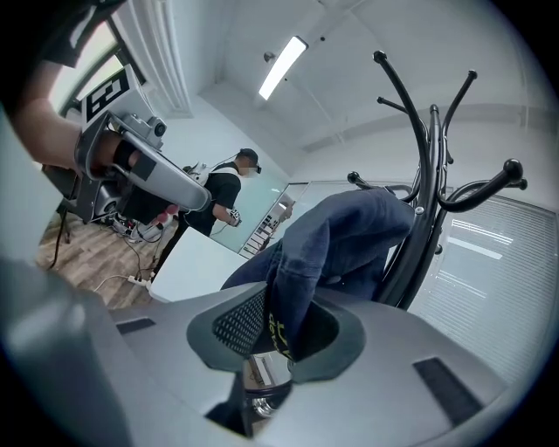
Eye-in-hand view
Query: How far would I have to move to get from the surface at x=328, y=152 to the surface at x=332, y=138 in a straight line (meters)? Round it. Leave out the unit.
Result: 0.3
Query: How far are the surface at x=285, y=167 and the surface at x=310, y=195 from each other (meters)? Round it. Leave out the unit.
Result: 1.3
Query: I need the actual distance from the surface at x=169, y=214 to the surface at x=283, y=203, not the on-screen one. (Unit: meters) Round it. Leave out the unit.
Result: 2.8
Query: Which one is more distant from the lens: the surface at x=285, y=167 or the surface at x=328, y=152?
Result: surface at x=285, y=167
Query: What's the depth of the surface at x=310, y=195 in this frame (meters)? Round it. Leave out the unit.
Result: 2.1
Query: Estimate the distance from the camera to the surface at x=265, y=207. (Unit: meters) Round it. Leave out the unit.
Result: 3.0
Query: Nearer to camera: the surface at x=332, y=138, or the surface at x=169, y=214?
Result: surface at x=169, y=214
